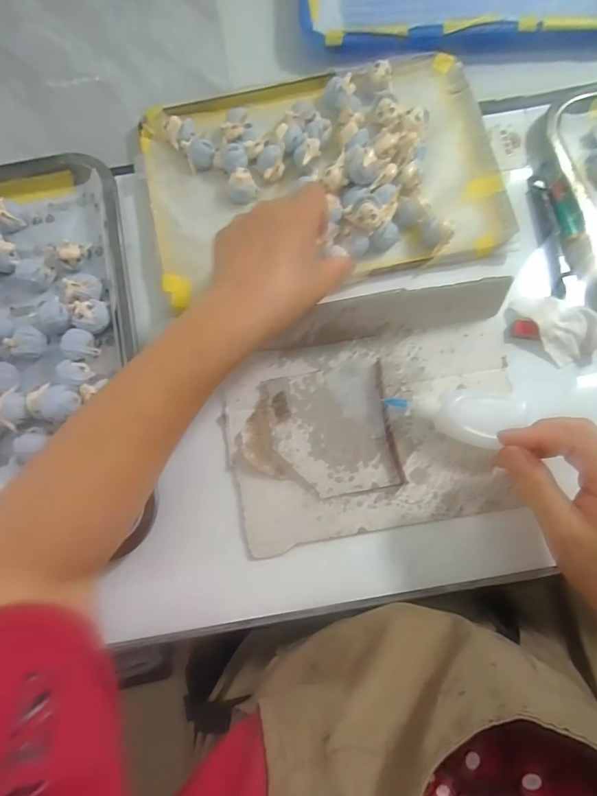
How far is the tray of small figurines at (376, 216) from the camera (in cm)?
40.0
